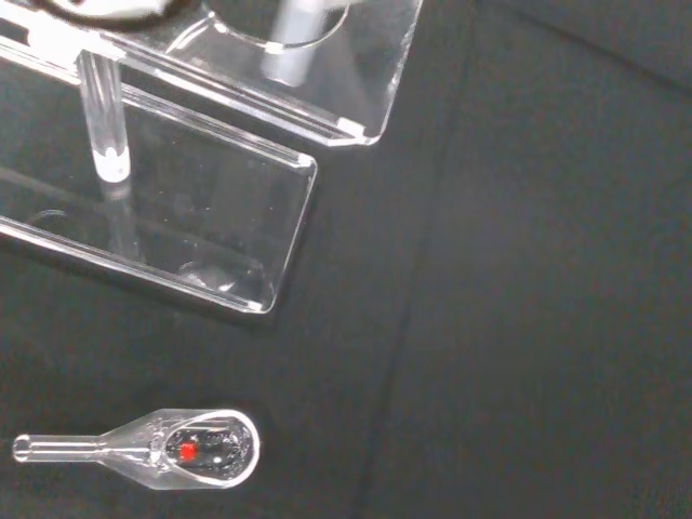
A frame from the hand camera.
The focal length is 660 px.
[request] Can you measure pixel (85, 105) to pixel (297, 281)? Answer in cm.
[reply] It's about 14.0 cm.
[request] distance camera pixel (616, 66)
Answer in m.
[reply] Looks like 0.473 m.
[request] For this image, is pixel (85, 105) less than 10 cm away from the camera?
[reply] No
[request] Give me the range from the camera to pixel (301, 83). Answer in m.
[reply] Pixel (301, 83) sits about 0.183 m away.
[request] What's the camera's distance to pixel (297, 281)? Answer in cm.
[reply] Maybe 36.2 cm.
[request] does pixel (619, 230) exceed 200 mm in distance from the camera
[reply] Yes
